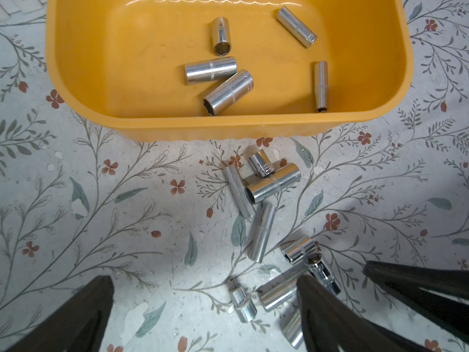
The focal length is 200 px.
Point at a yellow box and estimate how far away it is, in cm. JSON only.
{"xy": [121, 47], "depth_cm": 19.2}
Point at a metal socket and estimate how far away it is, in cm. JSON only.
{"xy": [285, 176], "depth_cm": 17.5}
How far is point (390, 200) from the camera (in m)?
0.189
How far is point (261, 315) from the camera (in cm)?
16.7
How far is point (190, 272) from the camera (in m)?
0.168
